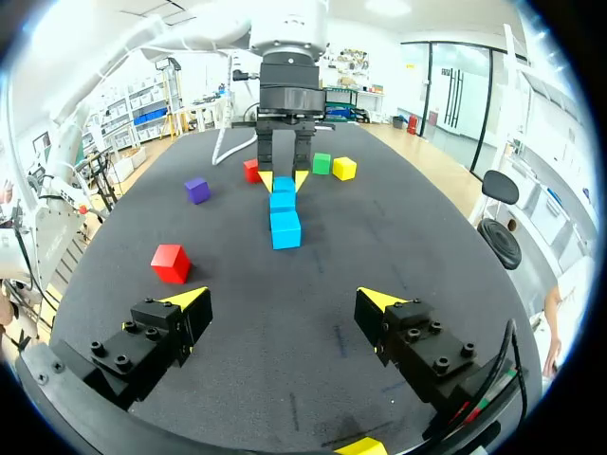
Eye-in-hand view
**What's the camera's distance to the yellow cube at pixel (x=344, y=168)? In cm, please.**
32.9 cm

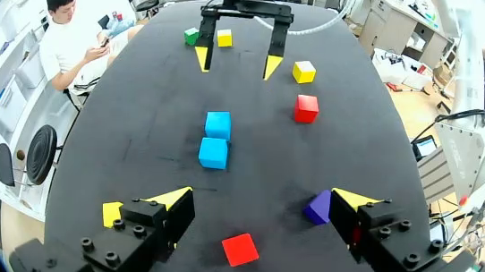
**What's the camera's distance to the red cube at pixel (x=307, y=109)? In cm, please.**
26.7 cm

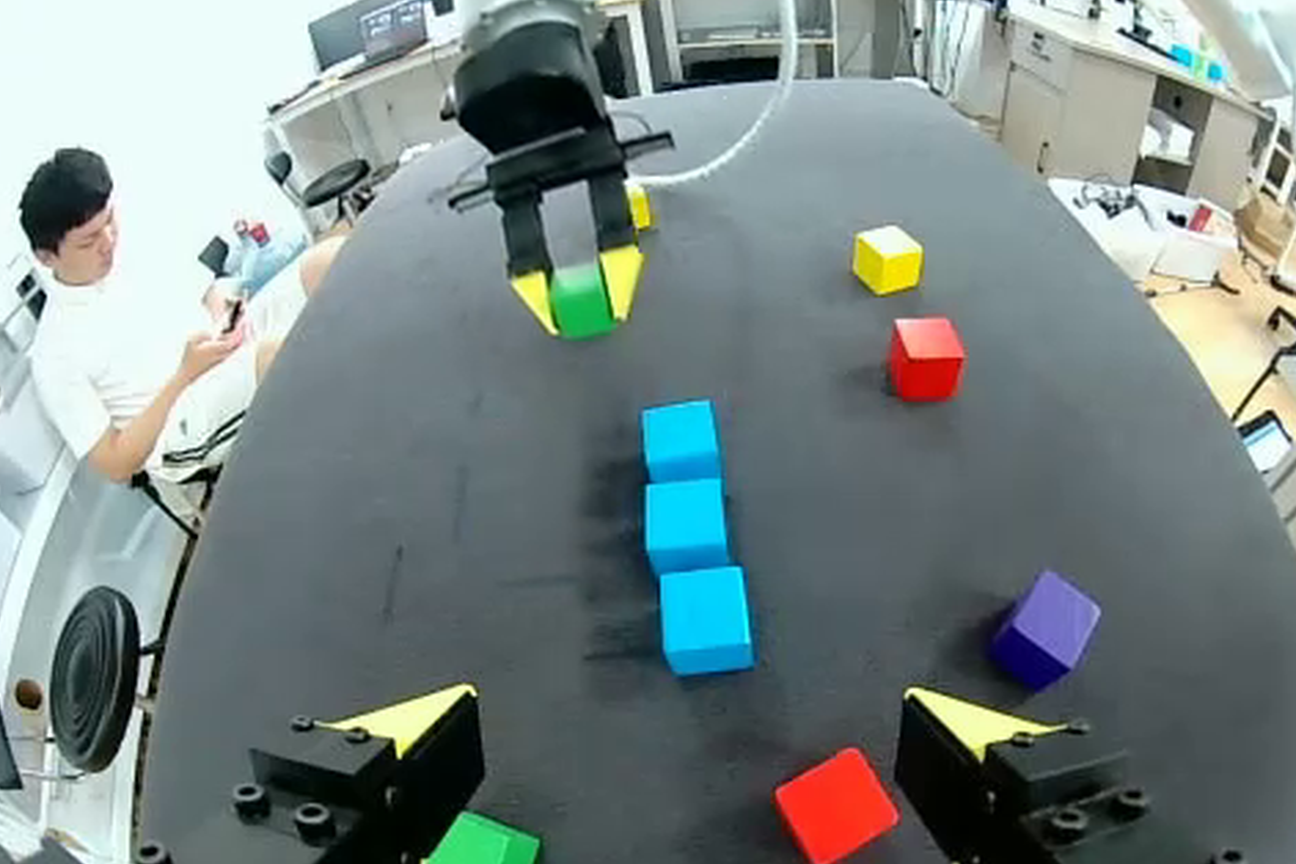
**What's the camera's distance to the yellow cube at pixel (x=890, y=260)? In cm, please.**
30.8 cm

